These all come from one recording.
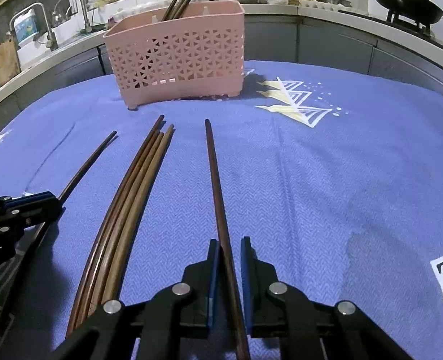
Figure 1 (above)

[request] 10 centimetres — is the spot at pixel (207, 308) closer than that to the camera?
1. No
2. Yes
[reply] 2.
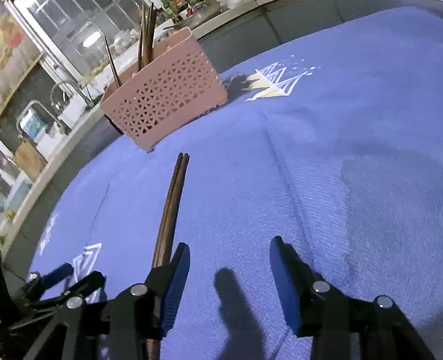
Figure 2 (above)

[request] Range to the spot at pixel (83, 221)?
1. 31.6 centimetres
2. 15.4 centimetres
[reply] 1.
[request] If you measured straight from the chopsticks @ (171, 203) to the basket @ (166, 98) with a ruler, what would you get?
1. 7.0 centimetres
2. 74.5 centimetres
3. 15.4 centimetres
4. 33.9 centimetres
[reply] 3.
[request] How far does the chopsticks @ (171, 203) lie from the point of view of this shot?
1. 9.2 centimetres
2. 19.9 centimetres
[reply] 2.
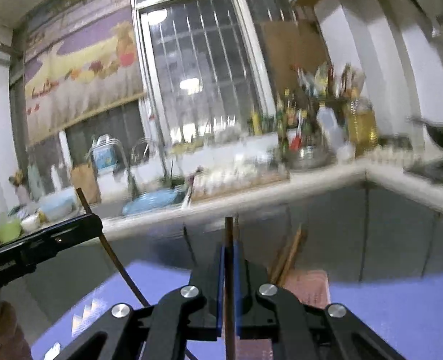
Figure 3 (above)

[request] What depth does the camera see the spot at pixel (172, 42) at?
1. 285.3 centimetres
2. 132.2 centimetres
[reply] 2.
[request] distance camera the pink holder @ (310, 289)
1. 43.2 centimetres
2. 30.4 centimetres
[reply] 2.
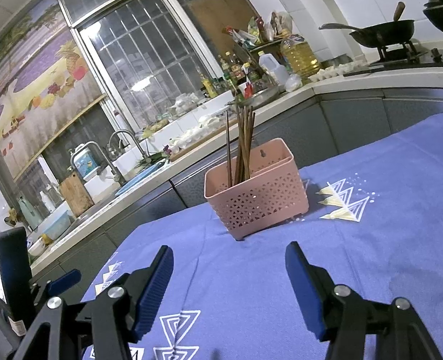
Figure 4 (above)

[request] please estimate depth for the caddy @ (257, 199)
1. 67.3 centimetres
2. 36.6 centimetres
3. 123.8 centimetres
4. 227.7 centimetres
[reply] 2.
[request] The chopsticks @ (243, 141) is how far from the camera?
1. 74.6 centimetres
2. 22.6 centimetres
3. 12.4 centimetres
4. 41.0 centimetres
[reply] 4.
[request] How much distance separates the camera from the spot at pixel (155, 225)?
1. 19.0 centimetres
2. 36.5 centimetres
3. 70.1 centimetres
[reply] 3.
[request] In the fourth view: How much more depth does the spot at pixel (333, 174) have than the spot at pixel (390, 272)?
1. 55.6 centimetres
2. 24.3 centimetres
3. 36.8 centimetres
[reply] 2.
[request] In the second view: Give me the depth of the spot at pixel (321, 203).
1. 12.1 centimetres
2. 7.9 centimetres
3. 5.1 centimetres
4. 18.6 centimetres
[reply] 1.
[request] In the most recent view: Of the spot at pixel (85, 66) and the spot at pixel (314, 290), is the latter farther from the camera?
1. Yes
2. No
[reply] 2.
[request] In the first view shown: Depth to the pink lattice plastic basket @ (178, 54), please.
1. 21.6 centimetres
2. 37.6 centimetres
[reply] 1.
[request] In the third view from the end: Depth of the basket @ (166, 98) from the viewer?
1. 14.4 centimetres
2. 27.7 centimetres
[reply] 2.
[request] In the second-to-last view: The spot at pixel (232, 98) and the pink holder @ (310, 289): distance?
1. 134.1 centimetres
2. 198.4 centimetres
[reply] 1.
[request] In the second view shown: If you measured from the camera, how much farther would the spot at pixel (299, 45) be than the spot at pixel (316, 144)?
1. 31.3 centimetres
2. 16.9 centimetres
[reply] 2.
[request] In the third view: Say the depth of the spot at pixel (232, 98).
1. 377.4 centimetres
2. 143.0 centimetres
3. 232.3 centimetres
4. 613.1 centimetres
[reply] 2.
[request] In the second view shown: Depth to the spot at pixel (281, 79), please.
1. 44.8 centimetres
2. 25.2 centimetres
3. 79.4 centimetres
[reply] 2.
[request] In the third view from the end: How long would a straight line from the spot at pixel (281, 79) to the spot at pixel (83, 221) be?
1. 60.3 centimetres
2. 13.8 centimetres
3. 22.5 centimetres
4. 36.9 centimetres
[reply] 4.
